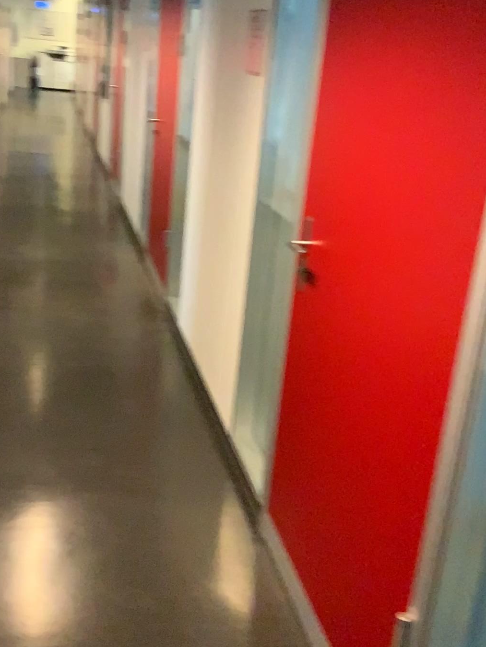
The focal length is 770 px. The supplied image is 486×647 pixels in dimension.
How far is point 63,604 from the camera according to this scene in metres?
2.23

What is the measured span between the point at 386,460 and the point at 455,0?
0.98 meters

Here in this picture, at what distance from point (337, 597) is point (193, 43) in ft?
8.04

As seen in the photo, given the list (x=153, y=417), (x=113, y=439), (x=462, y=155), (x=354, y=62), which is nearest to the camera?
(x=462, y=155)

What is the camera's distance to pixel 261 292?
2701 millimetres

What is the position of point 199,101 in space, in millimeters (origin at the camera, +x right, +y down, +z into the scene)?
(-188, -977, 3310)

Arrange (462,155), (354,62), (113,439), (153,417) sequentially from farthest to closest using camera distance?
(153,417) > (113,439) > (354,62) > (462,155)

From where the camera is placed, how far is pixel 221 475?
298cm

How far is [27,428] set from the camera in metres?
3.15

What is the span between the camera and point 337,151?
1851 mm

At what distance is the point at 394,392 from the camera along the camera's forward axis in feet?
5.62

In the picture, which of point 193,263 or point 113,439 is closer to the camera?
point 113,439

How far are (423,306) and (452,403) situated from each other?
208 mm

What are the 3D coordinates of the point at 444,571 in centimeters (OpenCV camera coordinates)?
(40, 49, 156)

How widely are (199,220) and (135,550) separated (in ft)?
4.76

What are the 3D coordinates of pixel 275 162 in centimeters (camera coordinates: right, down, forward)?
(11, -54, 255)

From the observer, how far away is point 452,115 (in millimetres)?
1463

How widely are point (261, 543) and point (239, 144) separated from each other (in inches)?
60.2

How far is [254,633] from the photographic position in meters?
2.21

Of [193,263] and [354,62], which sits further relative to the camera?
[193,263]

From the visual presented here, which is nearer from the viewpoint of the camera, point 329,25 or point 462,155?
point 462,155

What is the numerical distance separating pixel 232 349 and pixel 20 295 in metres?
1.85

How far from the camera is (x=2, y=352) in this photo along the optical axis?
382cm
